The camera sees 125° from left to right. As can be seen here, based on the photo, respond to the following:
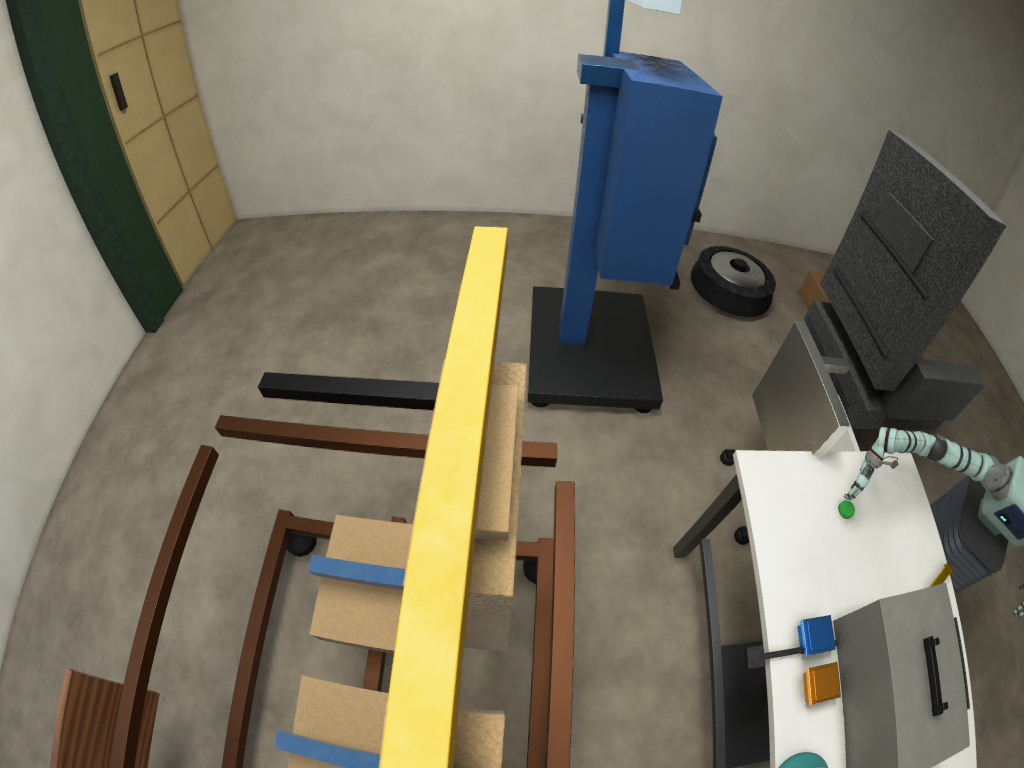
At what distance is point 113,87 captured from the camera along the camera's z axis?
1854mm

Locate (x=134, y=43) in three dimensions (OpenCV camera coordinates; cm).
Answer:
(-263.3, -237.5, 187.8)

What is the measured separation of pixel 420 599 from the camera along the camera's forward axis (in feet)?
1.121

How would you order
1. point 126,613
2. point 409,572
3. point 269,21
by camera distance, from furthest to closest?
1. point 269,21
2. point 126,613
3. point 409,572

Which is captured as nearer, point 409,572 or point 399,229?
point 409,572

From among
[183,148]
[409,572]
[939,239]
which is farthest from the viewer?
[183,148]

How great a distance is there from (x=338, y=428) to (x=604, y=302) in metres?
1.959

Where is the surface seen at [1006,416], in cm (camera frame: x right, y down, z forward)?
(430.2, 28.3, 243.6)

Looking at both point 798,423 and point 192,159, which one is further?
point 192,159

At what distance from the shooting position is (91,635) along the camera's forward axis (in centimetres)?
144.8

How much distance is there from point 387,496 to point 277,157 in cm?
306.7

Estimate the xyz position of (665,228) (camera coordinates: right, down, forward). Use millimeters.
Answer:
(599, -607, 1697)

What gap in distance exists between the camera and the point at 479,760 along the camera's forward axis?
0.380 meters

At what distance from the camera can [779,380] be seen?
5.394 feet

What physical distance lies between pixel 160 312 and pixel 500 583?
3637 mm

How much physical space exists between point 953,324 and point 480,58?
4.903 metres

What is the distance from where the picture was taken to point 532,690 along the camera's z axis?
4.524 feet

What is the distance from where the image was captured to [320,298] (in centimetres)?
300.2

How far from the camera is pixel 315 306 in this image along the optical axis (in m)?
2.950

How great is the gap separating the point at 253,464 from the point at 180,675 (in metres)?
1.157

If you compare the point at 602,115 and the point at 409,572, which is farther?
the point at 602,115

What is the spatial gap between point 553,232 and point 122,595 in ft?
12.300

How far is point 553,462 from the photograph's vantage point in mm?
1248
